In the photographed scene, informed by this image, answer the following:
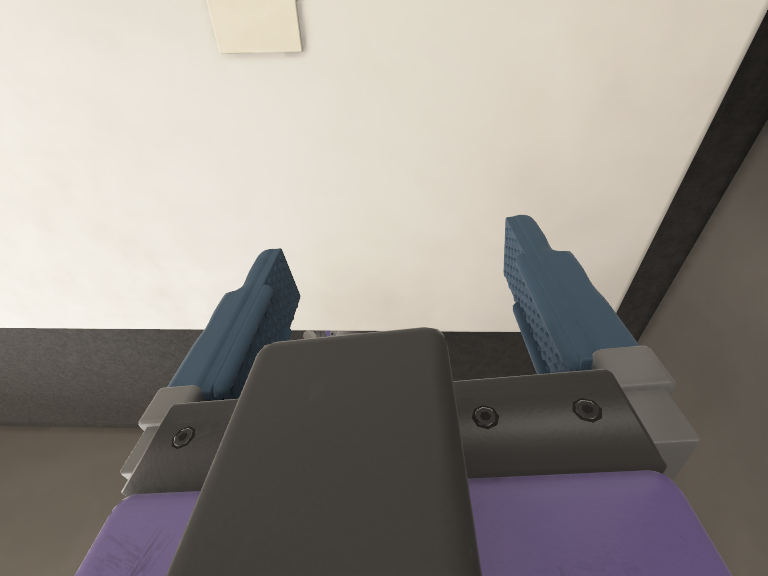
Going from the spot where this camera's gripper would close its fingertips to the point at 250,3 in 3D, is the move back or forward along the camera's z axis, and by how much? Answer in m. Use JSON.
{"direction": "forward", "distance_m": 0.117}

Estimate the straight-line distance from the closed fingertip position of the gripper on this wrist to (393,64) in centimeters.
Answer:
22.5

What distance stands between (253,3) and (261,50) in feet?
0.099

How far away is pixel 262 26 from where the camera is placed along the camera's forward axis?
0.284 m

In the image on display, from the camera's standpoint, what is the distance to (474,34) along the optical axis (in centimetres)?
28.5

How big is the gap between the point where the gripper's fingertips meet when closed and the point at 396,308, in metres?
0.307

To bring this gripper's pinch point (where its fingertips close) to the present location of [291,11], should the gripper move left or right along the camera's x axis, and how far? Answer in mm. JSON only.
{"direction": "left", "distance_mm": 76}

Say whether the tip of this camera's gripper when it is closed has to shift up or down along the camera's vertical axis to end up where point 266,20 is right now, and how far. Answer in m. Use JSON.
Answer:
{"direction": "up", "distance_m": 0.199}

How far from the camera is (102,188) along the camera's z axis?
374 millimetres

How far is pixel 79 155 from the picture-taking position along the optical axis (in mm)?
354

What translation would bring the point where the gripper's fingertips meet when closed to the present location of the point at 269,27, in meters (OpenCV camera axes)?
(-0.096, -0.195, 0.126)

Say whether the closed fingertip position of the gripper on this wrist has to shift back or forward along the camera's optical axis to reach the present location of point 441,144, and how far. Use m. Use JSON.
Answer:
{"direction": "forward", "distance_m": 0.179}

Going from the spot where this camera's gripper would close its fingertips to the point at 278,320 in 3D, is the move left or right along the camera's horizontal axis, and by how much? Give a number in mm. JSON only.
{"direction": "left", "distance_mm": 47}

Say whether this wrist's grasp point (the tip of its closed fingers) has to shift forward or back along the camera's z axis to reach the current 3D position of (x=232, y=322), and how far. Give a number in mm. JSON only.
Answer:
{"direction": "back", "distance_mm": 40}

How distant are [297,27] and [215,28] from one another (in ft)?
0.217

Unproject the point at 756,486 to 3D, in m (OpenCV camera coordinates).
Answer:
(1.052, 0.561, 1.005)

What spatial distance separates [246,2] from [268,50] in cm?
3.3

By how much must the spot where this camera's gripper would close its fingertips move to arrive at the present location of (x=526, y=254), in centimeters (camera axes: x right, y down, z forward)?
(4.4, 0.1, -3.7)

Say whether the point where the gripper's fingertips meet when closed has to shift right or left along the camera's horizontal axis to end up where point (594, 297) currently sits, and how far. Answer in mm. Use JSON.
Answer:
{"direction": "right", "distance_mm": 54}

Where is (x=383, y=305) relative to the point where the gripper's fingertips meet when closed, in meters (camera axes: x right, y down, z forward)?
(-0.005, 0.035, 0.302)
